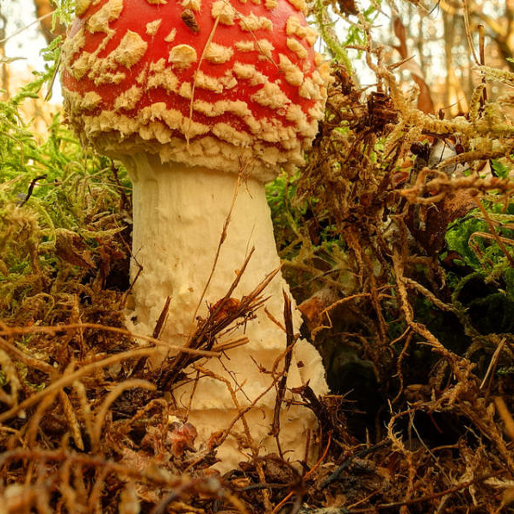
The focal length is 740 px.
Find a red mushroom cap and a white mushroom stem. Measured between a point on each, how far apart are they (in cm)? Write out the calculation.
Red mushroom cap: at (195, 54), depth: about 13.0 cm
White mushroom stem: at (200, 284), depth: about 14.2 cm
Offset across the image: about 4.2 cm
Depth offset = 14.2 - 13.0 = 1.2 cm
Total distance = sqrt(offset across the image^2 + depth offset^2) = sqrt(4.2^2 + 1.2^2) = 4.4 cm
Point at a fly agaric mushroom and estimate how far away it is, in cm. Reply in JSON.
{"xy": [203, 153], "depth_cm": 13.7}
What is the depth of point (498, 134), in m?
0.116
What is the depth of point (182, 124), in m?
0.131
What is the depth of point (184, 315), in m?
0.140
